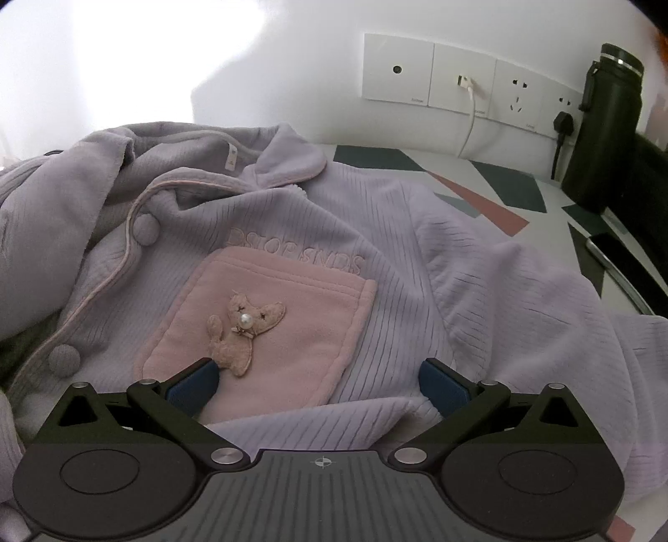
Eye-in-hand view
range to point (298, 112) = 37.4 centimetres
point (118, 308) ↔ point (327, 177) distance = 19.1 centimetres
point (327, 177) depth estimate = 25.4 centimetres
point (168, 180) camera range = 19.2 centimetres
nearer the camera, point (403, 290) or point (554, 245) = point (403, 290)
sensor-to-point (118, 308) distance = 15.5 centimetres
